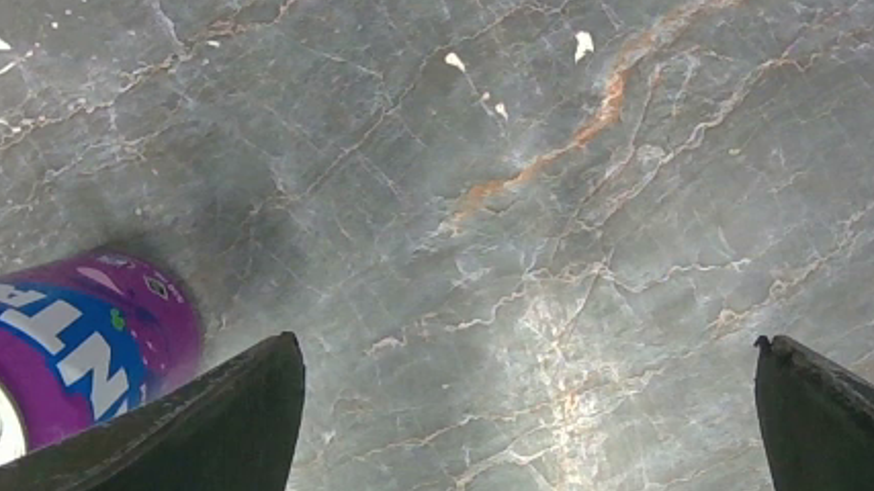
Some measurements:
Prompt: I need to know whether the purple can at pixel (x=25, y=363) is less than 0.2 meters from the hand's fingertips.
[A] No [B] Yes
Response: [B]

